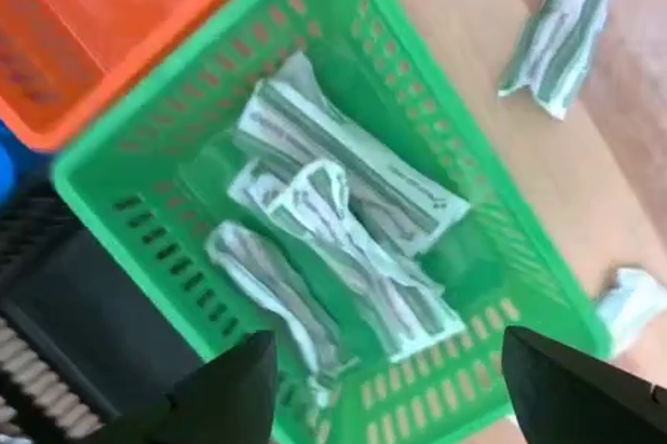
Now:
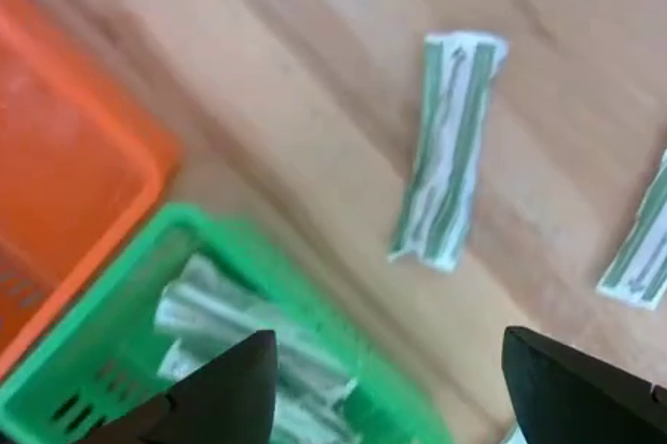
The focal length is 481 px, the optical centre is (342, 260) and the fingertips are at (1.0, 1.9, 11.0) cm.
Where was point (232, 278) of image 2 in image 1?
[328, 94]
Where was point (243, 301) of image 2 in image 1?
[337, 117]
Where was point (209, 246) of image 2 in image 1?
[313, 43]
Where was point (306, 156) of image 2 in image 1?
out of view
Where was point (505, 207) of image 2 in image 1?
[628, 54]
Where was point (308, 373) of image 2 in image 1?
[390, 218]
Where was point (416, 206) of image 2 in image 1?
[541, 34]
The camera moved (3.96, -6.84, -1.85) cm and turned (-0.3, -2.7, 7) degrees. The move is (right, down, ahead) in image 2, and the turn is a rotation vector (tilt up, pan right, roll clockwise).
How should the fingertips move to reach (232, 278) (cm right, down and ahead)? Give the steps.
Match in image 1: (328, 94)
Lens distortion: small
Without the rotation = (328, 94) rotated by (0.3, 2.7, -7) degrees = (330, 93)
Parallax in y = 93 - 278 = -185 px
Pixels from centre = 93 - 260 = -167 px
Depth = (focal length × move down - pixels from centre × move ahead) / parallax = (481 × (-6.84) - (-167) × (-1.85)) / (-185) = (-3290.04 - 308.95) / (-185) = -3598.99 / (-185) = 19.5 cm
Right of the camera = (x - centre x) × depth / focal length = (232 - 342) × 19.5 / 481 = -4.5 cm
Down from the camera = (y - centre y) × depth / focal length = (278 - 260) × 19.5 / 481 = 0.7 cm
Offset = (right, down, depth) - fingertips = (-4.5, 0.7, 19.5) - (1.0, 1.9, 11.0) = (-5.5, -1.2, 8.5) cm
Between the fingers? no
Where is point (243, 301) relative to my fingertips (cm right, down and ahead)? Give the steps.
Match in image 1: (337, 117)
Lens distortion: small
Without the rotation = (337, 117) rotated by (0.3, 2.7, -7) degrees = (342, 115)
Parallax in y = 115 - 301 = -186 px
Pixels from centre = 115 - 260 = -145 px
Depth = (focal length × move down - pixels from centre × move ahead) / parallax = (481 × (-6.84) - (-145) × (-1.85)) / (-186) = (-3290.04 - 268.25) / (-186) = -3558.29 / (-186) = 19.1 cm
Right of the camera = (x - centre x) × depth / focal length = (243 - 342) × 19.1 / 481 = -3.9 cm
Down from the camera = (y - centre y) × depth / focal length = (301 - 260) × 19.1 / 481 = 1.6 cm
Offset = (right, down, depth) - fingertips = (-3.9, 1.6, 19.1) - (1.0, 1.9, 11.0) = (-4.9, -0.3, 8.1) cm
Between the fingers? no
